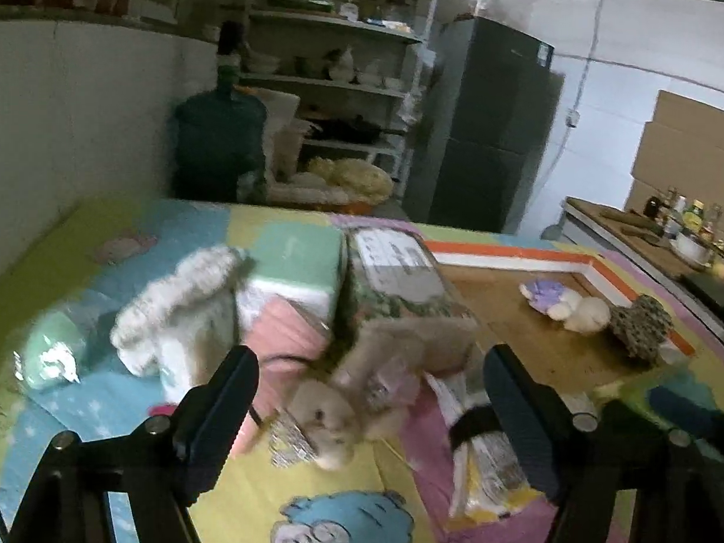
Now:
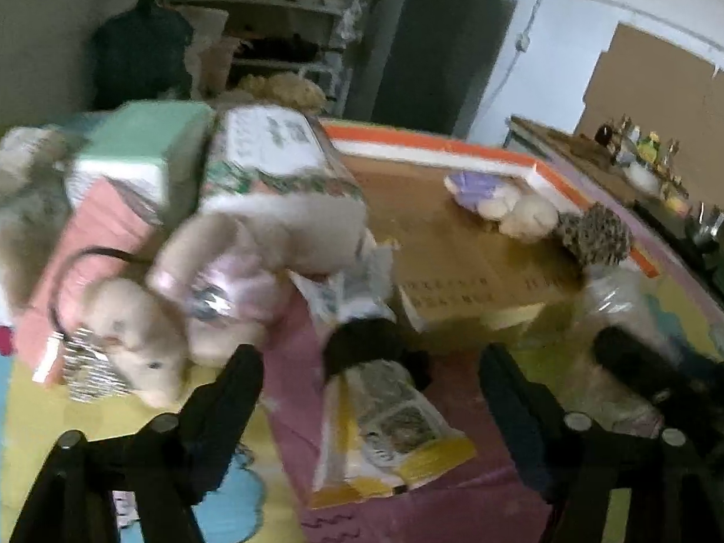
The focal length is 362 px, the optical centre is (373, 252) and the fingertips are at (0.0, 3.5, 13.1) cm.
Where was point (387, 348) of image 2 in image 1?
[501, 423]
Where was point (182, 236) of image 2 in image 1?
[358, 349]
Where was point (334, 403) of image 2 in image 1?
[464, 461]
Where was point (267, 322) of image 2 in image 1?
[410, 408]
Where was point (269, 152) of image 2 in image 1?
[402, 280]
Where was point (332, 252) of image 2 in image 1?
[448, 355]
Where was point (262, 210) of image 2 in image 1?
[407, 329]
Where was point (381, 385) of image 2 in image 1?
[497, 447]
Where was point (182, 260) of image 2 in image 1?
[360, 367]
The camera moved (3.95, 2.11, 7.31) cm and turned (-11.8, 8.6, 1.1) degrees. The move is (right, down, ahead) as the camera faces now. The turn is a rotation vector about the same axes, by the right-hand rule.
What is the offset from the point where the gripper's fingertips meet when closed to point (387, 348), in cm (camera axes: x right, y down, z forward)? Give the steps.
In image 1: (501, 423)
Lens distortion: too large to triangulate
Depth: about 13.0 cm
Right of the camera = (x - centre x) * depth / focal length = (387 - 373) * 13.0 / 362 = 0.5 cm
Down from the camera = (y - centre y) * depth / focal length = (348 - 252) * 13.0 / 362 = 3.4 cm
Offset = (right, down, depth) - fingertips = (0.5, 3.4, 13.0) - (0.0, 3.5, 13.1) = (0.5, -0.1, -0.1) cm
Between the fingers? yes
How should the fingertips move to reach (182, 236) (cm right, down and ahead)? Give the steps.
In image 1: (358, 349)
Lens distortion: too large to triangulate
Depth: about 13.1 cm
Right of the camera: about -7.7 cm
Down from the camera: about -0.6 cm
Offset = (right, down, depth) - fingertips = (-7.7, -0.6, 13.1) - (0.0, 3.5, 13.1) = (-7.7, -4.1, 0.0) cm
Between the fingers? no
